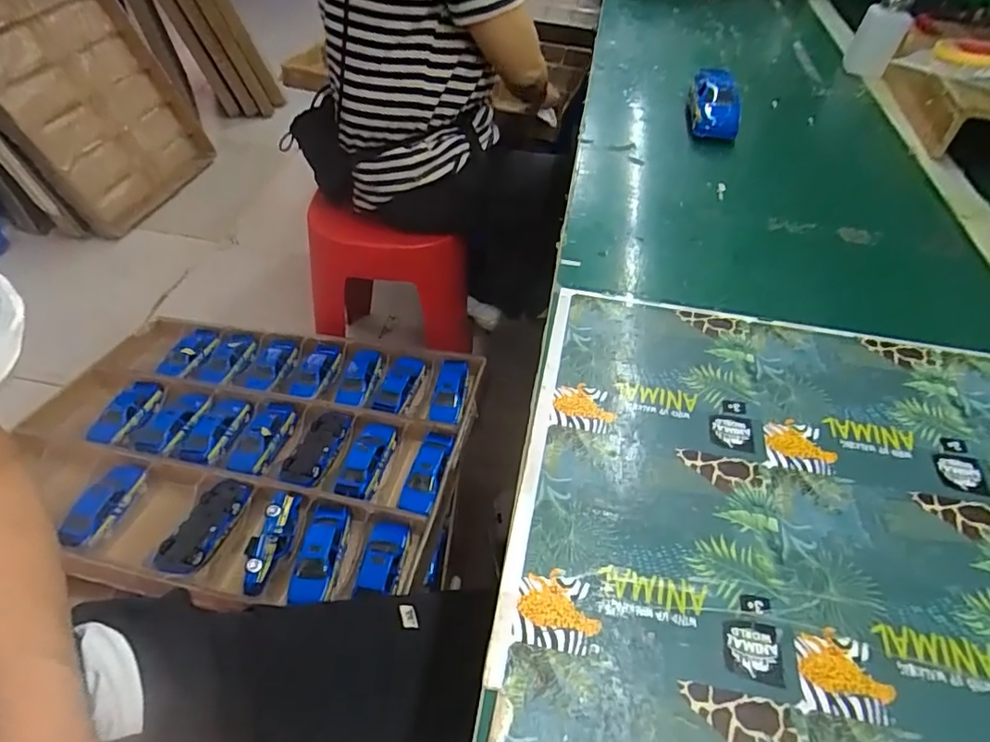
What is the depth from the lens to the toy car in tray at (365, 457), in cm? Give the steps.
Opposite edges: (382, 424), (349, 497)
True span across the view ≈ 11.4 cm
Span in the image = √((382 − 349)² + (497 − 424)²) = 80 px
Focal length ≈ 550 px
Distance = focal length × true span ÷ span in the image = 550 × 11.4 ÷ 80 = 78.4 cm
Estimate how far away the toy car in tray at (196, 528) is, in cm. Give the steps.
Opposite edges: (243, 483), (167, 574)
True span across the view ≈ 15.1 cm
Span in the image = √((243 − 167)² + (574 − 483)²) = 119 px
Distance = focal length × true span ÷ span in the image = 550 × 15.1 ÷ 119 = 69.8 cm
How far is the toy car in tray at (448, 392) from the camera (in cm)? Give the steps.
Opposite edges: (457, 360), (441, 423)
True span across the view ≈ 10.2 cm
Span in the image = √((457 − 441)² + (423 − 360)²) = 65 px
Distance = focal length × true span ÷ span in the image = 550 × 10.2 ÷ 65 = 86.3 cm
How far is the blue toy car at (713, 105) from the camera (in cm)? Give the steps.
Opposite edges: (713, 68), (713, 140)
True span across the view ≈ 8.6 cm
Span in the image = 140 − 68 = 72 px
Distance = focal length × true span ÷ span in the image = 550 × 8.6 ÷ 72 = 65.7 cm
